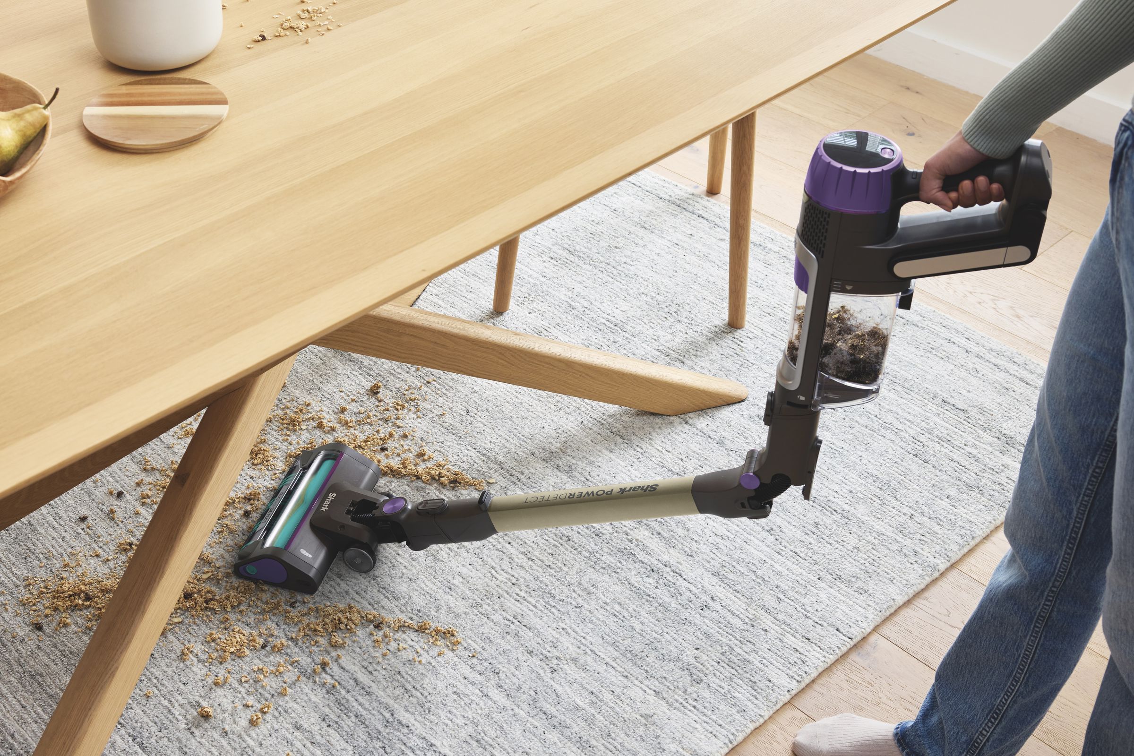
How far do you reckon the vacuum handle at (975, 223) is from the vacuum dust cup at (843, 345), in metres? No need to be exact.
about 0.2 meters
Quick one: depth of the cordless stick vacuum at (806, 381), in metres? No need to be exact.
about 1.6 meters
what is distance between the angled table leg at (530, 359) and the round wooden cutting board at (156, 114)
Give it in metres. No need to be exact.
about 0.8 meters
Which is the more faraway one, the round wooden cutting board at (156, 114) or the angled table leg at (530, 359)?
the angled table leg
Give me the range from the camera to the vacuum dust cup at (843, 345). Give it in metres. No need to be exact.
about 1.6 meters
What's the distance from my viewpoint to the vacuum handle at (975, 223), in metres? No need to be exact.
about 1.4 meters
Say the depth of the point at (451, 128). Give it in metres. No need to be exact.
about 1.6 meters
